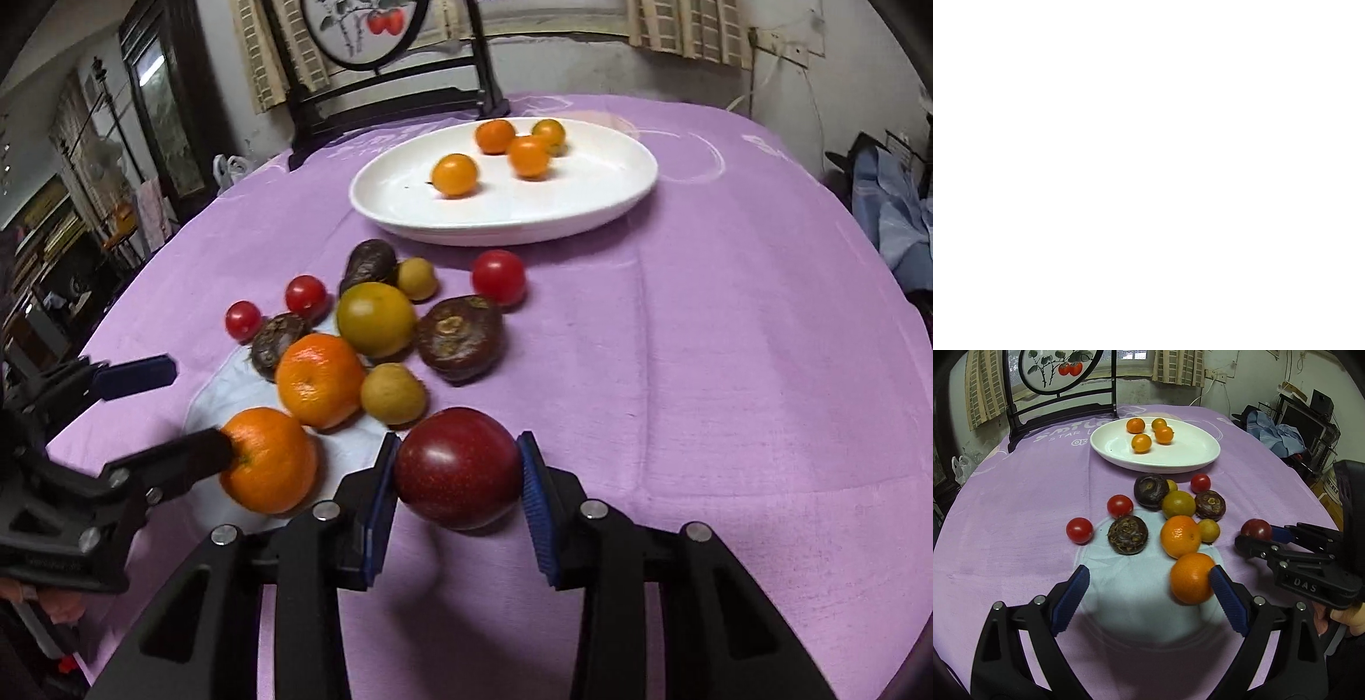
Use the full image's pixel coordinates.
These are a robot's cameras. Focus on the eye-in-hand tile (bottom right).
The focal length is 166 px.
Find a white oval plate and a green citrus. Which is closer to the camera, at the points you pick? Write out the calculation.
White oval plate: pixel (1189, 455), depth ≈ 29.8 cm
Green citrus: pixel (1178, 504), depth ≈ 17.5 cm
Comparison: 17.5 < 29.8
Answer: green citrus
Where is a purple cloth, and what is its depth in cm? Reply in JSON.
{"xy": [1014, 501], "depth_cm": 20.3}
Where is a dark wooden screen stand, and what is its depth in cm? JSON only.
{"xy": [1068, 413], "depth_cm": 38.7}
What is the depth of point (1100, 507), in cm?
20.6
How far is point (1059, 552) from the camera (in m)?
0.16
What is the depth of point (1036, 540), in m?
0.17
